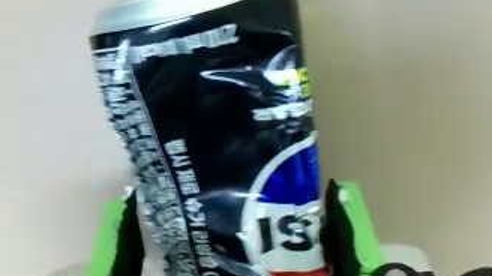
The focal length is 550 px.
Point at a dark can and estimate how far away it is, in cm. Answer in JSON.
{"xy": [200, 63], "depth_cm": 11.3}
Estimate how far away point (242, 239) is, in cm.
11.8
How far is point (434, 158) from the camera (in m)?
0.155
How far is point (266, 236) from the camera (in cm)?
11.8
